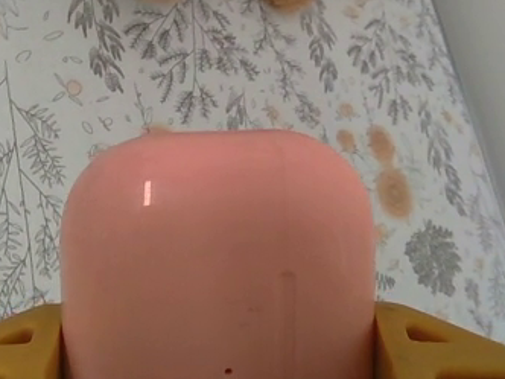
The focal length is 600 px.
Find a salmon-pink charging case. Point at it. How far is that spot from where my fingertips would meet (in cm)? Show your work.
Where the fingertips would meet: at (219, 339), depth ≈ 9.4 cm
Salmon-pink charging case: at (219, 247), depth ≈ 7.7 cm
Forward = object depth − fingertip depth = 7.7 − 9.4 = -1.7 cm
Right of the fingertips ≈ 0.0 cm
Down from the fingertips ≈ -1.8 cm
Total distance = √(forward² + right² + down²) = √((-1.7)² + 0.0² + (-1.8)²) = 2.5 cm
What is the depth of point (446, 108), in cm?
55.0
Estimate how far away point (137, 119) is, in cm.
37.4
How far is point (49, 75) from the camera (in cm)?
35.4
